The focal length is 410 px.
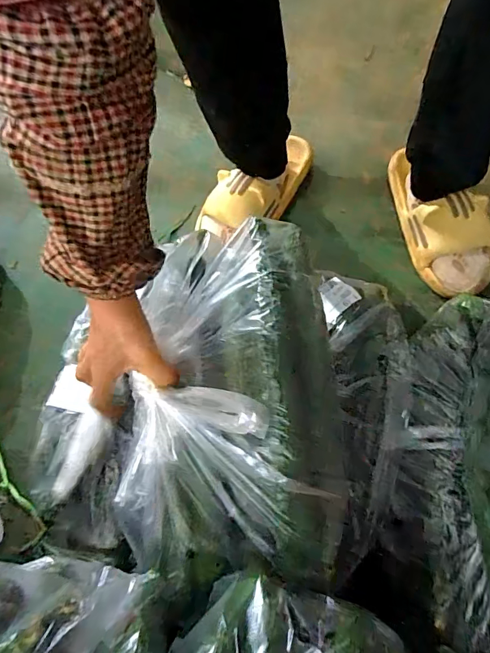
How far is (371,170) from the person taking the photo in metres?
0.674

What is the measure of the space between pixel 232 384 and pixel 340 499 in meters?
0.118

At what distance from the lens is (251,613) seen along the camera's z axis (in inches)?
10.89

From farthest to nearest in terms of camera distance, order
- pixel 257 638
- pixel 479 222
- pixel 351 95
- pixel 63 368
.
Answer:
pixel 351 95 → pixel 479 222 → pixel 63 368 → pixel 257 638

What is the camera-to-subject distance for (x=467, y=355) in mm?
443

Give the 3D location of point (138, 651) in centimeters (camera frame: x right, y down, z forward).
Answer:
(-6.5, 19.7, 24.7)

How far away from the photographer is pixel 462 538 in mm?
368

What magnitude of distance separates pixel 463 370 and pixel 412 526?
0.556 ft

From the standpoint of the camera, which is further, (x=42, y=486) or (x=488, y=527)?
(x=42, y=486)

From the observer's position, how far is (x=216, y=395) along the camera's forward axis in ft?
1.096

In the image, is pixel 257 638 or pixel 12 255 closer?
pixel 257 638

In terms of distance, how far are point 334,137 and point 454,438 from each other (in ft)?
1.746

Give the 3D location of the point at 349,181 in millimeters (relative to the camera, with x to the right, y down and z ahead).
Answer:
(172, -239, 674)

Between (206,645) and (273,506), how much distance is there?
0.091 m

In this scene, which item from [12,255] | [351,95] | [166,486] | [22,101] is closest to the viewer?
[22,101]

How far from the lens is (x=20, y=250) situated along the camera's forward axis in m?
0.656

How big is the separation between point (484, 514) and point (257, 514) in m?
0.198

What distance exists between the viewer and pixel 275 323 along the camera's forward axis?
1.059 feet

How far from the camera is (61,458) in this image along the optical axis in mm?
439

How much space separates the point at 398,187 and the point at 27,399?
618mm

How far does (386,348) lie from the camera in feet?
1.546

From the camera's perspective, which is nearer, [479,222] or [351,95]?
[479,222]

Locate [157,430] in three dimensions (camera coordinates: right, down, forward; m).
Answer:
(-0.073, 0.087, 0.344)
